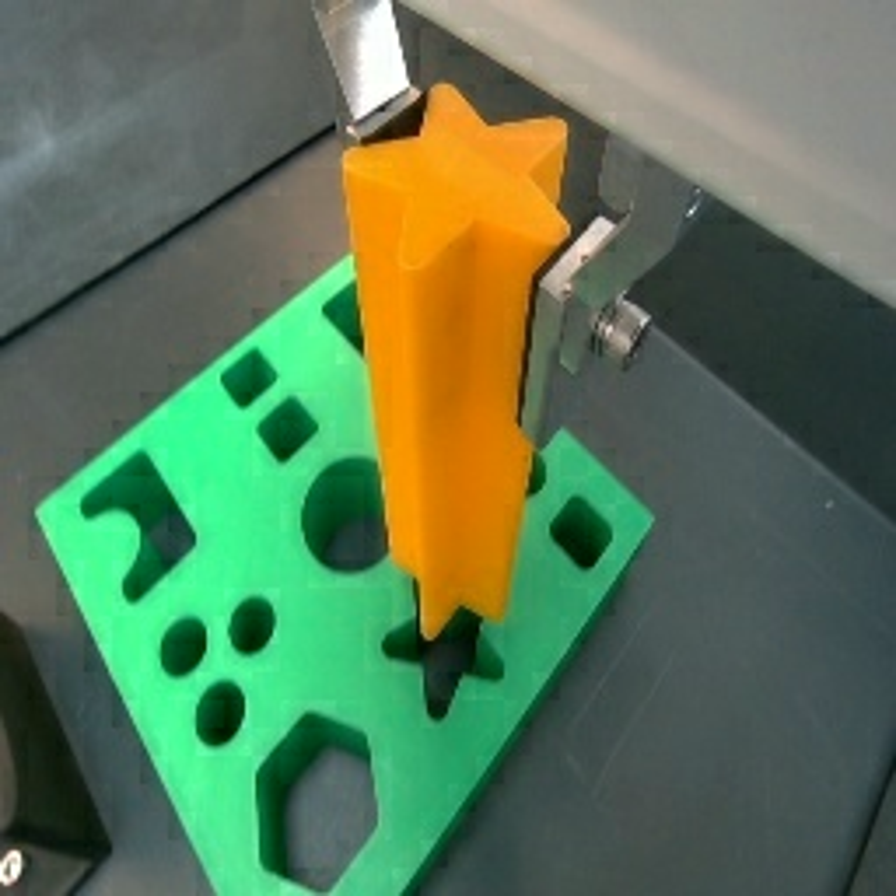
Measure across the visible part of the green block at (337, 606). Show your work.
Real span: about 23.3 cm
Edge pixels: (147, 416), (496, 765)
Apparent span = sqrt((496 - 147)^2 + (765 - 416)^2) = 494 px
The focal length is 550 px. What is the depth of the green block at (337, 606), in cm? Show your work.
Distance = focal length * real span / apparent span = 550 * 23.3 / 494 = 25.9 cm
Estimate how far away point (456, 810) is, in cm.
22.3
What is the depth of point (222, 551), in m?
0.272
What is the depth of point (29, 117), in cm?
39.9
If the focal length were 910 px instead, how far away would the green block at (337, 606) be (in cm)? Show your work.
Distance = focal length * real span / apparent span = 910 * 23.3 / 494 = 42.9 cm
